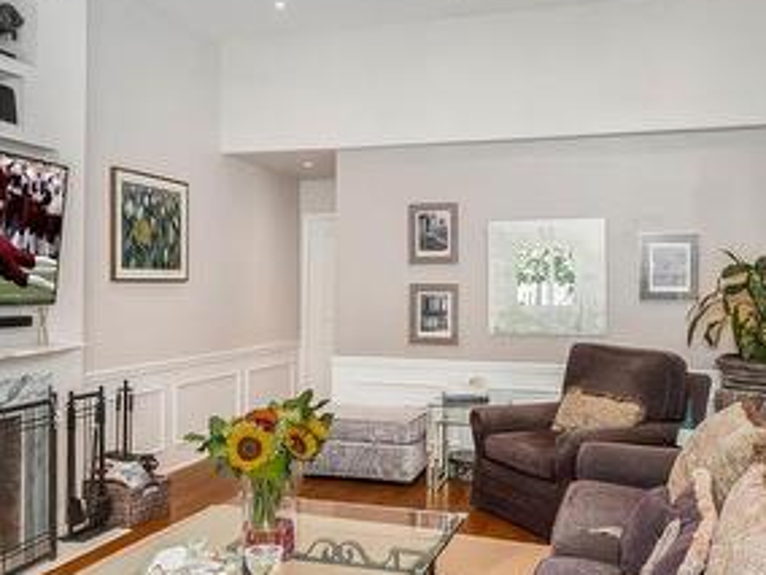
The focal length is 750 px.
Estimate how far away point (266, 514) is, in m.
2.529
